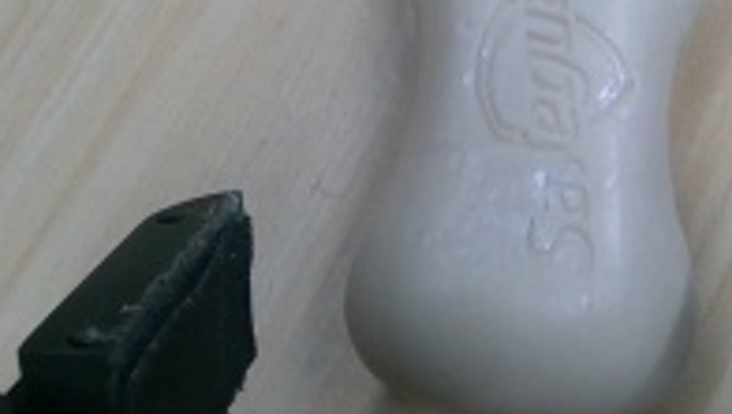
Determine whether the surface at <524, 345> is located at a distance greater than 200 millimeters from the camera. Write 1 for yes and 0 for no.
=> 0
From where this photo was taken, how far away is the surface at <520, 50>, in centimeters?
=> Roughly 11.6 centimeters.
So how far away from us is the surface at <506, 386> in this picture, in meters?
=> About 0.110 meters from the camera.
